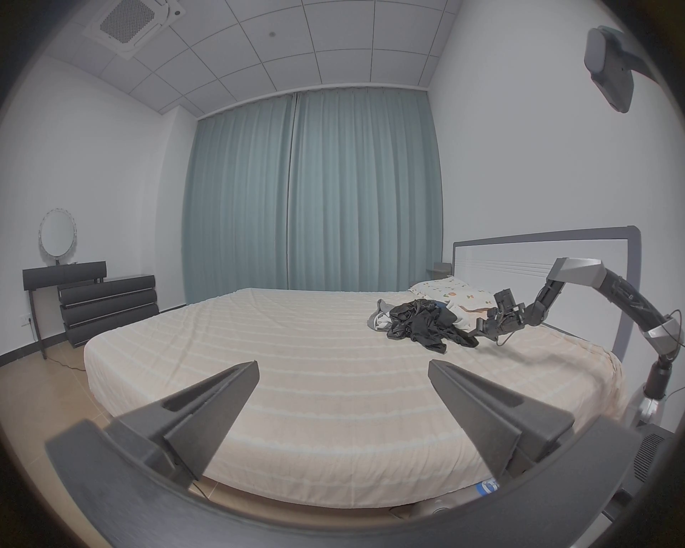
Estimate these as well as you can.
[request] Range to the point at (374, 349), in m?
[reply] 0.616 metres.
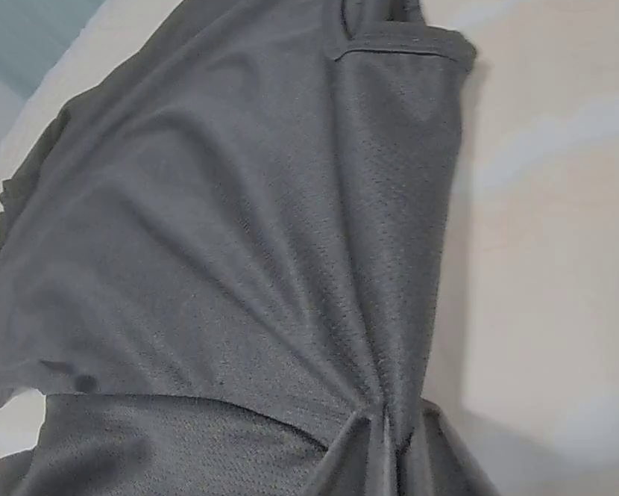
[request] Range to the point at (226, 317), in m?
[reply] 0.145 metres.
